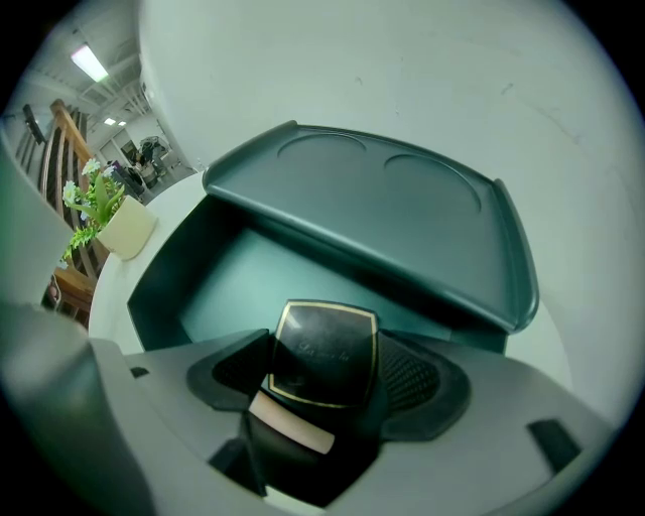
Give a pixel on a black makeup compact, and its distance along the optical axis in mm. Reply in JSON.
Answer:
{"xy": [319, 344], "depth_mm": 95}

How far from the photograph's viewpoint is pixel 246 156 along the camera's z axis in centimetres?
12.4

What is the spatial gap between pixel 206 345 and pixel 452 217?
0.158m

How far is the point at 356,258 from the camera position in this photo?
0.074 metres

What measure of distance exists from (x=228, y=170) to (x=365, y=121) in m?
0.176

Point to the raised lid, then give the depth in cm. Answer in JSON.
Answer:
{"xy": [393, 217], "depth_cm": 7.8}

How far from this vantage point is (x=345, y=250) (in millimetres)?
74

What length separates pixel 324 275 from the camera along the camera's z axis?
12.8cm

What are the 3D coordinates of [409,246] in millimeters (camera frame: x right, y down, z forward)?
(43, -5, 69)

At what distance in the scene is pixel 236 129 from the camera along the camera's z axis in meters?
0.347

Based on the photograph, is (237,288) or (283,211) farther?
(237,288)

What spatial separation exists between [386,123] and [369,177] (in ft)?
0.407

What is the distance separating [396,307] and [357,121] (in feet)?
0.747

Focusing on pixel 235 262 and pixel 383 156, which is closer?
pixel 383 156

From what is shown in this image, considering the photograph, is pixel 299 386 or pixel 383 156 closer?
pixel 299 386

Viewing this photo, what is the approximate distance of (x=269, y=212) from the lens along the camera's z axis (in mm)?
88

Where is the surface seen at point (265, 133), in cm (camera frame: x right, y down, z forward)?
(-6.1, -13.2, 13.1)

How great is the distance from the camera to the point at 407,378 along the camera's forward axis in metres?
0.062

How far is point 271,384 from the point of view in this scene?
0.293 ft
